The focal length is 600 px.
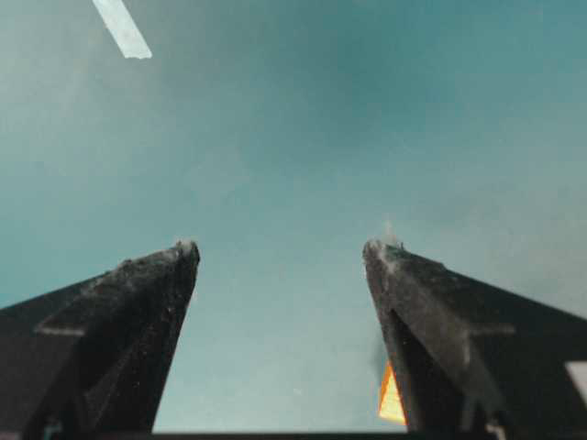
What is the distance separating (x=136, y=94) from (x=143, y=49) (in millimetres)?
17

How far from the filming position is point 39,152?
222mm

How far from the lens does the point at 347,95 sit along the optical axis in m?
0.209

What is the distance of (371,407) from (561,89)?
5.97 inches

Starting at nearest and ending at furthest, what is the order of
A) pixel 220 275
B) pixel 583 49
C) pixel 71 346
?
1. pixel 71 346
2. pixel 583 49
3. pixel 220 275

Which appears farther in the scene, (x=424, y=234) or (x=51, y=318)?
(x=424, y=234)

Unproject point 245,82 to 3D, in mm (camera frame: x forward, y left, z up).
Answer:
(209, 16, 52)

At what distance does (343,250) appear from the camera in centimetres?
25.0

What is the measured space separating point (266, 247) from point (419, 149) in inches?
3.02

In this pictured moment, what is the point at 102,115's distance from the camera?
216mm

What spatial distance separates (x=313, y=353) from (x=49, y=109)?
14.6cm

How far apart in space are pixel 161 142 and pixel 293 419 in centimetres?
13.9

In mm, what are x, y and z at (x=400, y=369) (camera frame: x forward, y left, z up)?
(125, -23, -30)

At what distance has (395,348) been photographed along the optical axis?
12.9cm

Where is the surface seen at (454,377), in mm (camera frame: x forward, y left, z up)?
(92, -25, -23)

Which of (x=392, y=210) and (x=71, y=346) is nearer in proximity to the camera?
(x=71, y=346)

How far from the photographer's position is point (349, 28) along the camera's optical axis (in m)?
0.200

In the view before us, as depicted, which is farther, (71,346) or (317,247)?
(317,247)

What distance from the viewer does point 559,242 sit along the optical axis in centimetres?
23.4

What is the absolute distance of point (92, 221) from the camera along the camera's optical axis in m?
0.236

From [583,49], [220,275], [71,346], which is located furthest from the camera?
[220,275]

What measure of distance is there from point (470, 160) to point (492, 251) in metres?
0.040

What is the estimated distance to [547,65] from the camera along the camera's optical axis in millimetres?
199
